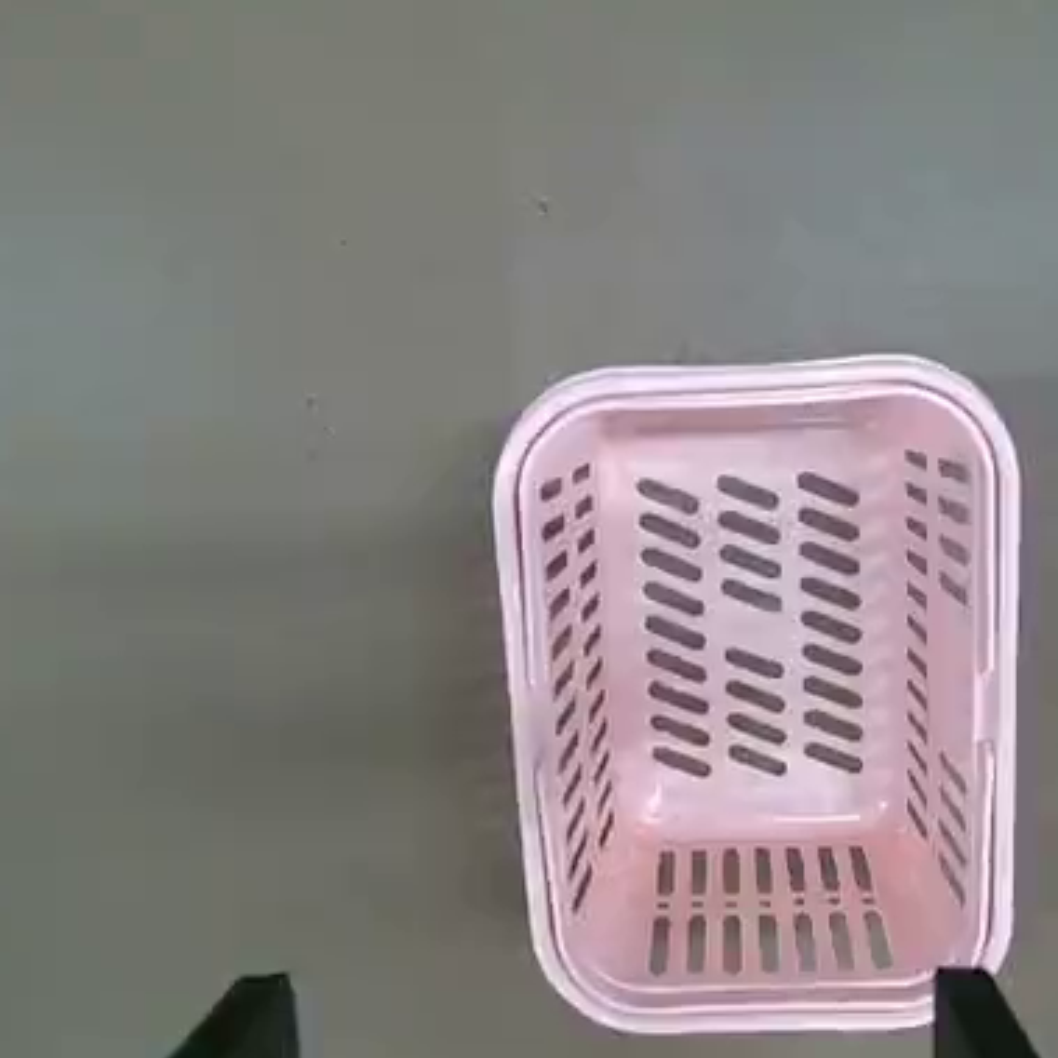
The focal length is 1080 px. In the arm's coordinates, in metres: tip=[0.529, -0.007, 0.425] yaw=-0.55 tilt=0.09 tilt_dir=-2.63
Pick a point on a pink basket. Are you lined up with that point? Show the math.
Pink basket: pixel (757, 688)
Going straight down, the gripper lands at: (707, 548)
Offset right in the image ≈ 0.026 m
Offset up in the image ≈ -0.075 m
Image right, in the arm's axes = (cos(yaw), sin(yaw)) = (cos(-0.55), sin(-0.55)) = (0.853, -0.523)
Image up, in the arm's axes = (-sin(yaw), cos(yaw)) = (0.523, 0.853)
Move = offset right * image right + offset up * image up = 0.026 * (0.853, -0.523) + (-0.075) * (0.523, 0.853) = (-0.017, -0.078) m
Goal = tip + move = (0.529, -0.007) + (-0.017, -0.078) = (0.512, -0.085) m
Distance to move = sqrt((-0.017)^2 + (-0.078)^2) = 0.080 m
Lined up (within 0.02 m)? 0.080 >= 0.02, so no
